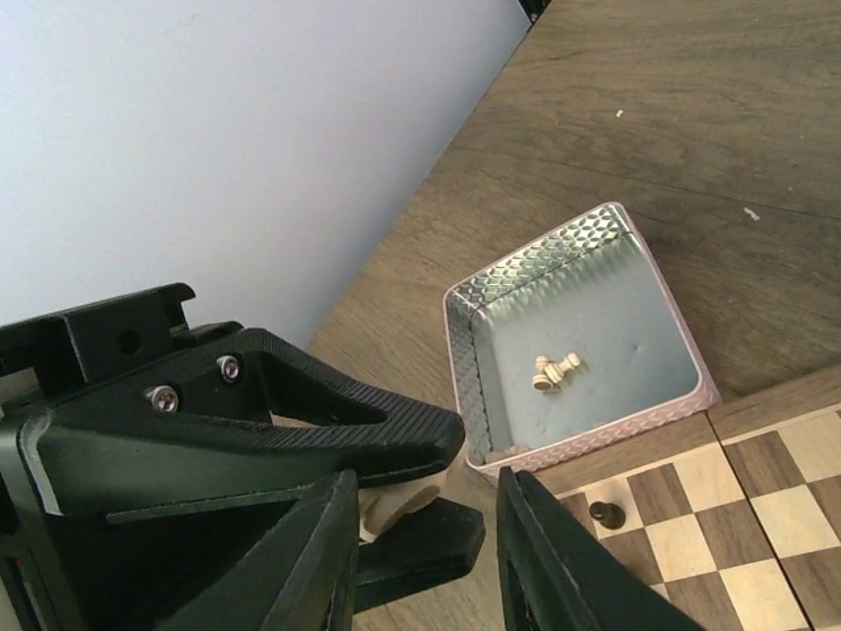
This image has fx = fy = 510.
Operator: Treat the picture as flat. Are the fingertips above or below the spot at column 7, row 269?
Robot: below
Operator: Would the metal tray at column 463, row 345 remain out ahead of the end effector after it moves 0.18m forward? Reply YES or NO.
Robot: YES
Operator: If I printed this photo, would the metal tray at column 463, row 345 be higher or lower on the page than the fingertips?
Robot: higher
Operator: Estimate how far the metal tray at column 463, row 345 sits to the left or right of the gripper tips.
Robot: right 0.035m
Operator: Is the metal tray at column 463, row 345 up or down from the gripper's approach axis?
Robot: down
